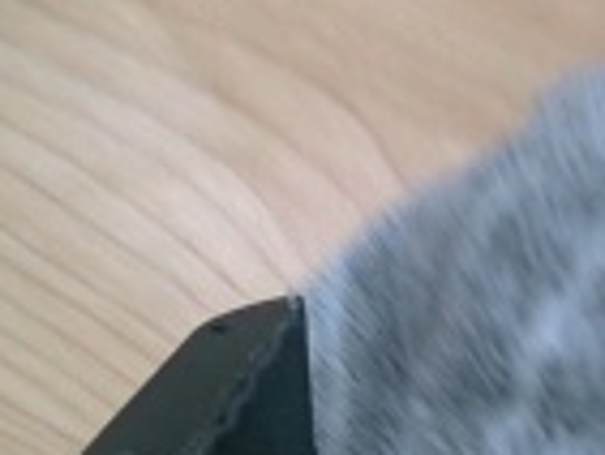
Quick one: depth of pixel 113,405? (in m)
0.180 meters
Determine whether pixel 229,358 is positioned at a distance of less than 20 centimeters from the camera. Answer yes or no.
yes
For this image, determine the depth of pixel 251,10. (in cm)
21.7 centimeters
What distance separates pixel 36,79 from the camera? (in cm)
22.0 centimeters
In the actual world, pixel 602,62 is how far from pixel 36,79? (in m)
0.121 meters
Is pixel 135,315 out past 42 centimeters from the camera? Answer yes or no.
no
